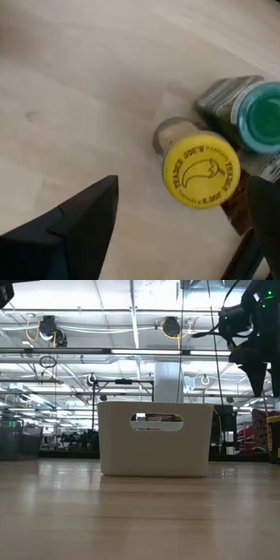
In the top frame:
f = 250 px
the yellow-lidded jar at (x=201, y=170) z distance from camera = 15 centimeters
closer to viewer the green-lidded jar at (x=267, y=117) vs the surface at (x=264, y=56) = the green-lidded jar at (x=267, y=117)
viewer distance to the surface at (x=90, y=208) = 7 centimeters
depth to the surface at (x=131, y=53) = 24 centimeters
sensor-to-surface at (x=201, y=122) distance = 25 centimeters
